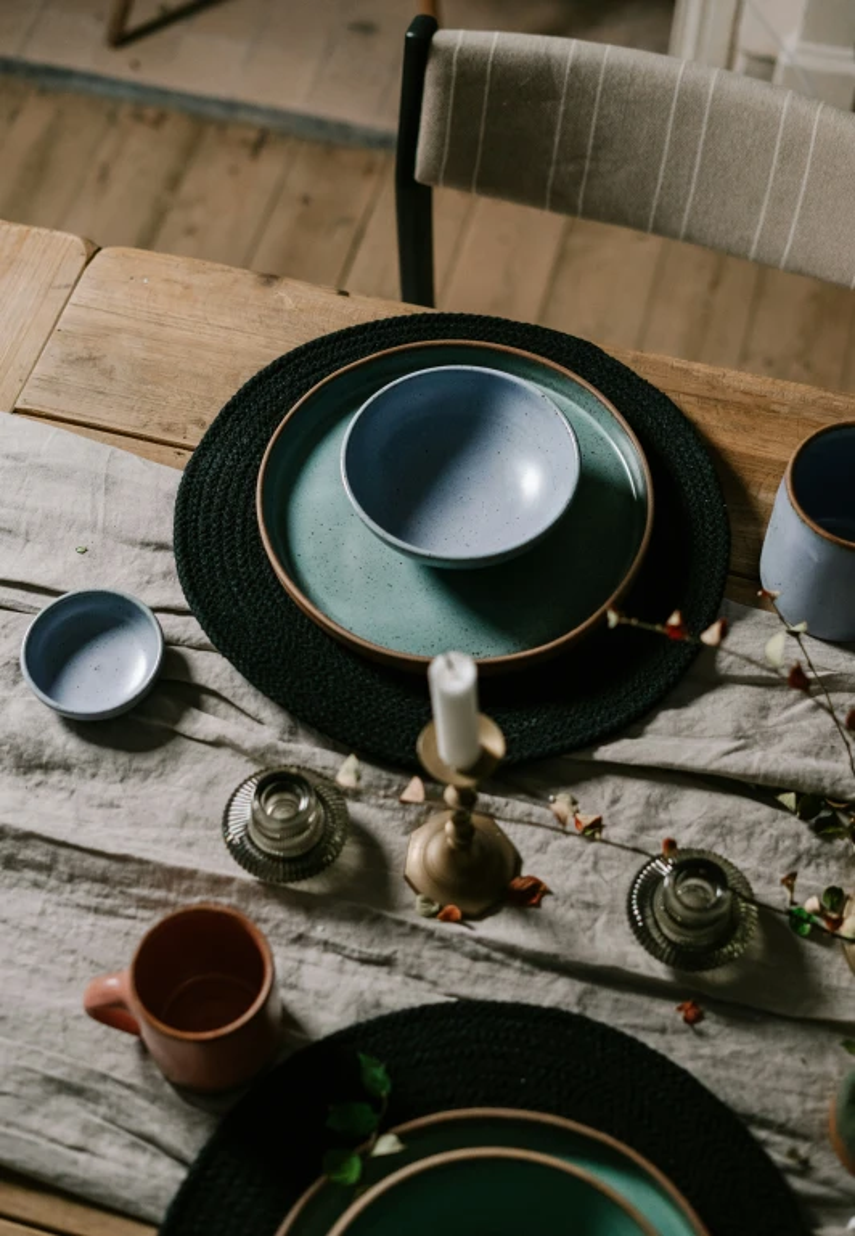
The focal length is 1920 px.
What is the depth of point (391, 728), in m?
1.255
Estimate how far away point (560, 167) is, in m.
1.568
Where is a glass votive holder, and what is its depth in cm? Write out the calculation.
Pixel: (691, 910)
Edge pixels: (630, 886), (752, 933)
Size in pixels = √((752 − 630)² + (933 − 886)²) = 131 px
Physical size ≈ 8.0 cm
Distance = focal length × physical size / size in pixels = 1920 × 8.0 / 131 = 117.3 cm
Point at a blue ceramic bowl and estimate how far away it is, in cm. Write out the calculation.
Pixel: (460, 465)
Edge pixels: (341, 462), (577, 468)
Size in pixels = √((577 − 341)² + (468 − 462)²) = 236 px
Physical size ≈ 16.7 cm
Distance = focal length × physical size / size in pixels = 1920 × 16.7 / 236 = 135.9 cm
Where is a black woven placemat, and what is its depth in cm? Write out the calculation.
Pixel: (392, 695)
Edge pixels: (175, 545), (720, 584)
Size in pixels = √((720 − 175)² + (584 − 545)²) = 546 px
Physical size ≈ 37.3 cm
Distance = focal length × physical size / size in pixels = 1920 × 37.3 / 546 = 131.2 cm
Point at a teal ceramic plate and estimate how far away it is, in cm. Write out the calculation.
Pixel: (441, 597)
Edge pixels: (257, 513), (646, 539)
Size in pixels = √((646 − 257)² + (539 − 513)²) = 390 px
Physical size ≈ 26.9 cm
Distance = focal length × physical size / size in pixels = 1920 × 26.9 / 390 = 132.4 cm
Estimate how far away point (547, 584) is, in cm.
130.6
